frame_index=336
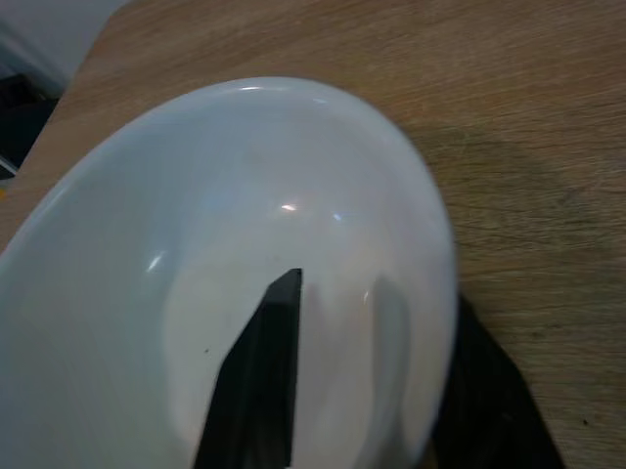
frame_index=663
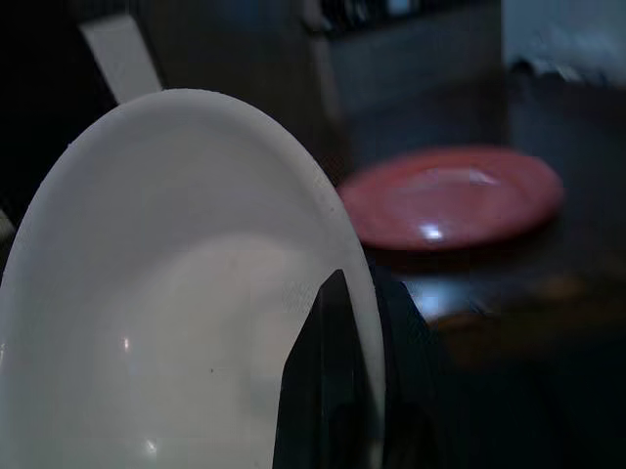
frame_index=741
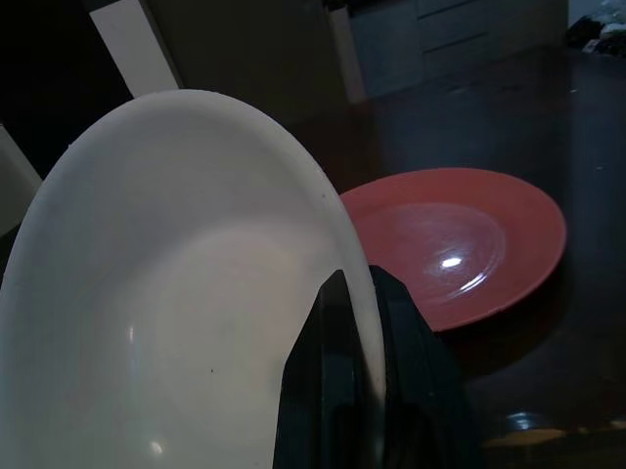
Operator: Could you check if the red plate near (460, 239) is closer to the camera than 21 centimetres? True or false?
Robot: False
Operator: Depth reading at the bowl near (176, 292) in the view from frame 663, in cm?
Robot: 13.7 centimetres or so.
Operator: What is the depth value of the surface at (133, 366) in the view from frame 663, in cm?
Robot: Around 13.3 centimetres.
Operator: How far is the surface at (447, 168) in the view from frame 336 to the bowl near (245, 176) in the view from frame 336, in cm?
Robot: Best guess: 7.0 centimetres.
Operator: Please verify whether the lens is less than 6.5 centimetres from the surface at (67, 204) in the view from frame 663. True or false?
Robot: False
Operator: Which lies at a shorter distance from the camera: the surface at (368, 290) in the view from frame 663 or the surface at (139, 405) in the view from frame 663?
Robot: The surface at (368, 290) in the view from frame 663 is in front.
